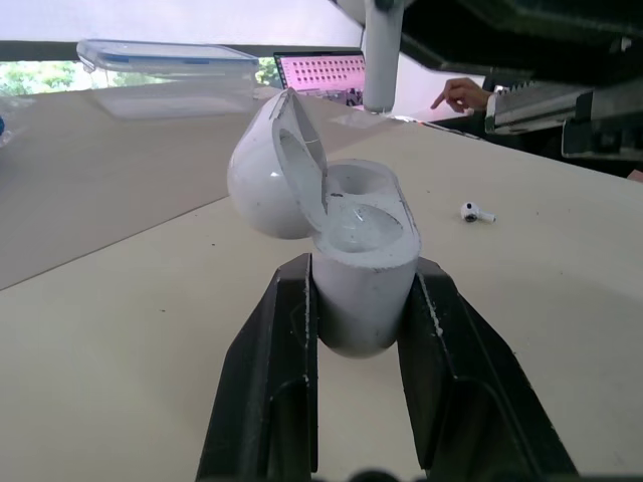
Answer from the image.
what is distance of the case at 359,272 to the camera -> 67 mm
So how far away from us is the lid at 263,176 in this picture? -> 61 mm
is the spot at 502,102 further away than 200 mm from cam
Yes or no? -> no
What is the distance between the camera and the spot at 122,73? -> 411 mm
So how far away from us is the spot at 387,225 in this picture? -> 76 mm
what is distance of the spot at 239,384 to the camera -> 61 mm
